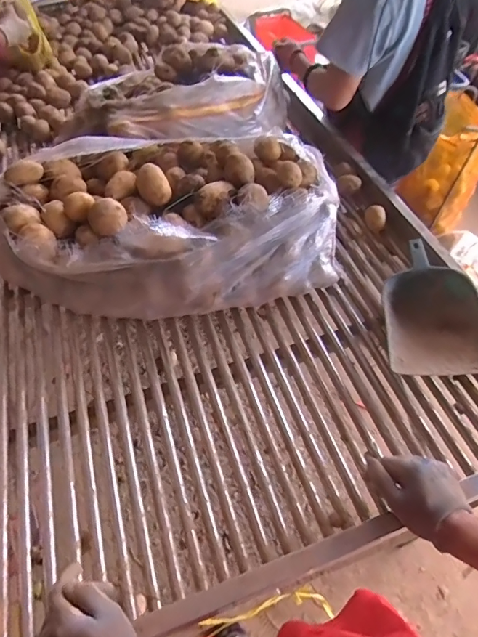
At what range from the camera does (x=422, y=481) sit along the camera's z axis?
1.716 ft

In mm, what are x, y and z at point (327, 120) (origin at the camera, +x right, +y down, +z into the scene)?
(254, -563, 1171)

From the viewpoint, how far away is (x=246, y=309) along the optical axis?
82.4 cm

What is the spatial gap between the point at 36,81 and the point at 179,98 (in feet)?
2.19

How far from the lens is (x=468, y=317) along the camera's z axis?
0.73 m

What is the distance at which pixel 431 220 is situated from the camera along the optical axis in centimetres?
183.6

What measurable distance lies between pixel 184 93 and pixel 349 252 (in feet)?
1.69

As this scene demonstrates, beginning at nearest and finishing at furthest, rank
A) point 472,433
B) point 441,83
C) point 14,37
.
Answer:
point 472,433, point 441,83, point 14,37

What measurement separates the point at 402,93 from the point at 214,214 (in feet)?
2.07

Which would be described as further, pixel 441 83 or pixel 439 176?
pixel 439 176

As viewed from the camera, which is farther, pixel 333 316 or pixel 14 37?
pixel 14 37

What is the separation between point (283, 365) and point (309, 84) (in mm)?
792

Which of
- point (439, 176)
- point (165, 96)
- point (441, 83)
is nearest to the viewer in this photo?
point (165, 96)

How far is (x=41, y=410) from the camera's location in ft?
2.35

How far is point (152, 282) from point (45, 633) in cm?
47.4

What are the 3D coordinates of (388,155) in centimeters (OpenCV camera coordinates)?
(41.3, -45.0, 112.9)

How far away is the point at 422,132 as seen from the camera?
1.05 meters

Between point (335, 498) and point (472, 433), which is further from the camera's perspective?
point (472, 433)

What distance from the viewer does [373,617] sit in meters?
0.69

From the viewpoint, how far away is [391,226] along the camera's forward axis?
0.97 meters

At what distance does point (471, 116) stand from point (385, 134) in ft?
2.86

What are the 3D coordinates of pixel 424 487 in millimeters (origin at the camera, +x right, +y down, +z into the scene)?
(235, 213, 521)

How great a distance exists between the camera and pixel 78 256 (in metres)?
0.73
